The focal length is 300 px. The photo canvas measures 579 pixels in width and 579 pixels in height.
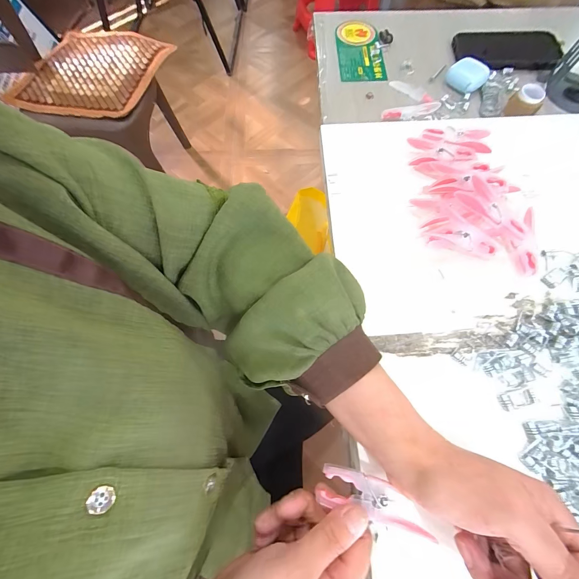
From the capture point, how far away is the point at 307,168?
4.377 ft

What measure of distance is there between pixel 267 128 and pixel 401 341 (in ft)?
4.385

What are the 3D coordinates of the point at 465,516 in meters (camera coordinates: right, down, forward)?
(0.097, 0.125, 0.164)

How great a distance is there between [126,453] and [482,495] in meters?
0.193

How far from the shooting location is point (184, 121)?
1.511 metres

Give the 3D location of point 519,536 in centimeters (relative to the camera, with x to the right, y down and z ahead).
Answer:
(11.8, 12.6, 15.2)

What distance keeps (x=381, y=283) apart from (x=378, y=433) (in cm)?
14.1

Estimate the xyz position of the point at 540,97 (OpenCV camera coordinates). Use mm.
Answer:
(317, -243, 374)

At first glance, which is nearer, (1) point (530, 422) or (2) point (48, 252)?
(2) point (48, 252)

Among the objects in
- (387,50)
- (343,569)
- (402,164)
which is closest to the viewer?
(343,569)

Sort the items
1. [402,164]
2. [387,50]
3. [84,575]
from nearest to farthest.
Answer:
[84,575] → [402,164] → [387,50]

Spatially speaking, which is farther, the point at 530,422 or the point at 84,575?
the point at 530,422

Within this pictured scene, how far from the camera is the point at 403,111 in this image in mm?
395

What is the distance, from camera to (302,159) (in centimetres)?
132.6

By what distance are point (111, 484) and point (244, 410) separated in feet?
1.047

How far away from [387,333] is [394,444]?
0.333 ft

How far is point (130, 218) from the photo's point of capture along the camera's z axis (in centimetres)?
19.4

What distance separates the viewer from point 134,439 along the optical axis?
15.8cm

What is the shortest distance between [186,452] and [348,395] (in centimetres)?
11.3

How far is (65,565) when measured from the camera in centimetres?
12.1

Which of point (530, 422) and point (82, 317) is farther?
point (530, 422)

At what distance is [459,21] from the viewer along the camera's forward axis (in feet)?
1.511

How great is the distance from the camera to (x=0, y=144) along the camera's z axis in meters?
0.138
